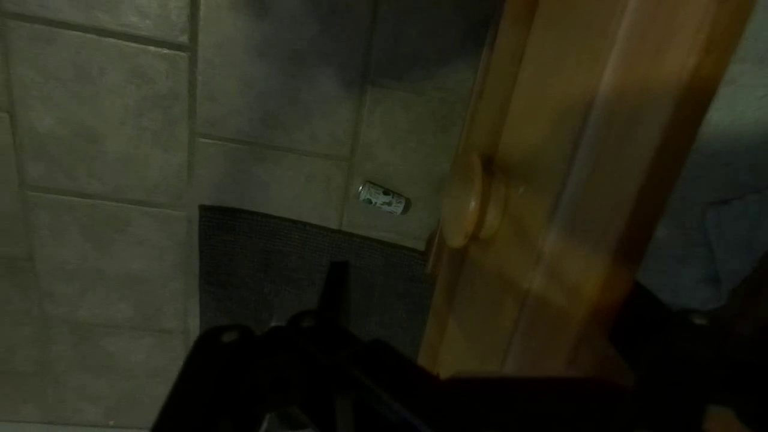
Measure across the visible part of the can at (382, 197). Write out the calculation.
Real size ≈ 12.1 cm
Endpoints: (358, 188), (408, 208)
Size in pixels = √((408 − 358)² + (208 − 188)²) = 54 px
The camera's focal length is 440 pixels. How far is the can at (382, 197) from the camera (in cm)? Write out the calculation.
Depth = focal length × real size / size in pixels = 440 × 12.1 / 54 = 98.6 cm
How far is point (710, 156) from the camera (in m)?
0.27
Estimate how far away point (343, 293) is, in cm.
13.4
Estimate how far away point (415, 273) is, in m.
1.02
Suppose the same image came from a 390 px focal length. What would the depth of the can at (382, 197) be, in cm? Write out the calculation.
Depth = focal length × real size / size in pixels = 390 × 12.1 / 54 = 87.4 cm
